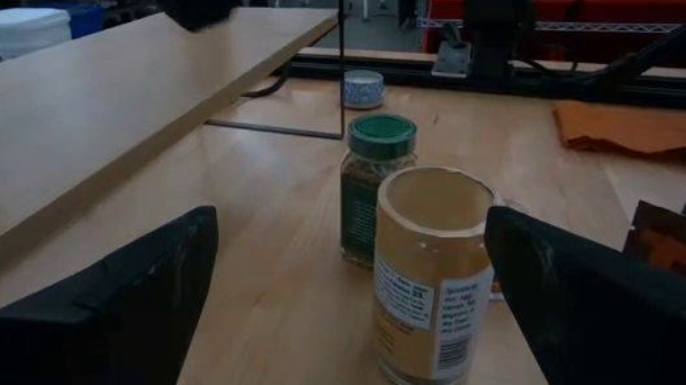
1. Relative to the gripper, is the green-capped jar positioned on the left or the right in this image?
Right
2. If the tan canister is the reference, is the green-capped jar farther from the camera or closer?
Farther
3. Looking at this image, would you say the tan canister sits to the right of the gripper? True or false?
True
4. If someone slid the green-capped jar over to the tan canister, would it travel up or down in the frame?
Down
